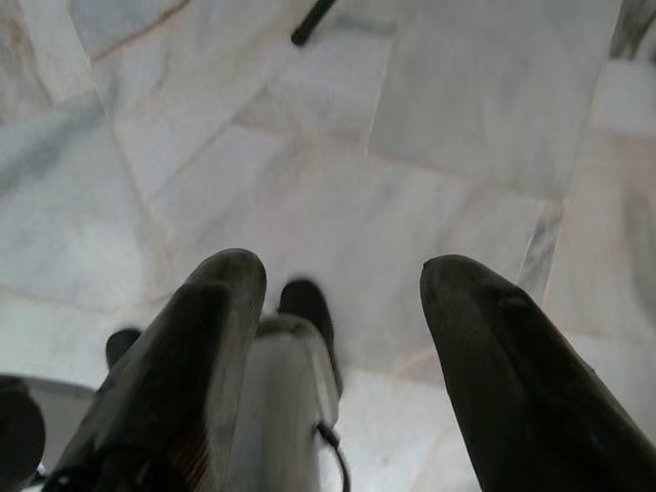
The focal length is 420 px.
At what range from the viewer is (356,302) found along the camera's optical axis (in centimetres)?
64.5

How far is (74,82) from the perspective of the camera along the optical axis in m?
0.649

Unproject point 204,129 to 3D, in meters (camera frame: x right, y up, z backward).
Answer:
(-0.193, 0.180, -0.648)

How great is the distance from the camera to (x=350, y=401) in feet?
2.118

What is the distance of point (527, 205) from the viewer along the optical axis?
2.123ft

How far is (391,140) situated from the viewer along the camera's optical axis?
25.39 inches

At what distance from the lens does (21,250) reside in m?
0.649

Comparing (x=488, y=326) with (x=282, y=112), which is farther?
(x=282, y=112)

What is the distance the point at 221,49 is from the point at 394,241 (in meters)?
0.406

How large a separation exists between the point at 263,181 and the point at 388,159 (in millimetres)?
199

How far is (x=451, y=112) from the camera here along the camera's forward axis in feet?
2.119

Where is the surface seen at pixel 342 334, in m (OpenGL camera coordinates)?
(0.025, -0.142, -0.645)

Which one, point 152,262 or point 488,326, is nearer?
point 488,326

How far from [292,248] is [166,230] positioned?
20.1cm

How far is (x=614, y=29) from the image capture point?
2.154ft

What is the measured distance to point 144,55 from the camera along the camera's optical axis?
0.648 metres

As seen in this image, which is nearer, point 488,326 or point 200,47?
point 488,326

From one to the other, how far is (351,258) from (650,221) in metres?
0.481

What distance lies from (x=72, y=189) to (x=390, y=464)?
0.664 m

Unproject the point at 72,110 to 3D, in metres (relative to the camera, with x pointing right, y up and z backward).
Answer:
(-0.404, 0.212, -0.649)

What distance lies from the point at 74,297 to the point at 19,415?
38.9 cm
